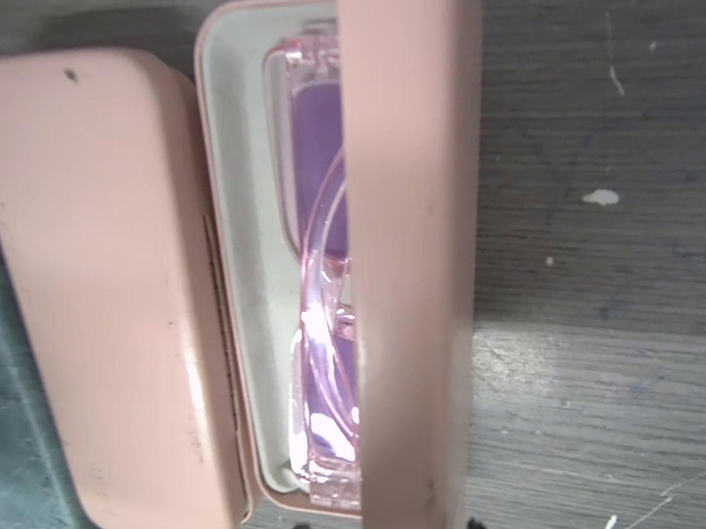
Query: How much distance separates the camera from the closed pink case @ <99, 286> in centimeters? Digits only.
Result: 14.4
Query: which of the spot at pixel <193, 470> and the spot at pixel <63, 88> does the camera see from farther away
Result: spot at pixel <193, 470>
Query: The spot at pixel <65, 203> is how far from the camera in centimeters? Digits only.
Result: 14.0
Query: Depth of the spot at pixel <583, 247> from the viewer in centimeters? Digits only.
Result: 12.8
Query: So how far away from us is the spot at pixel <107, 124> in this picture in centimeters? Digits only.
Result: 12.9
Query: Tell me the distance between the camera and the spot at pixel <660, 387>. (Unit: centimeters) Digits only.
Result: 13.0
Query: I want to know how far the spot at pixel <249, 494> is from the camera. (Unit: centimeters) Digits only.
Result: 15.9
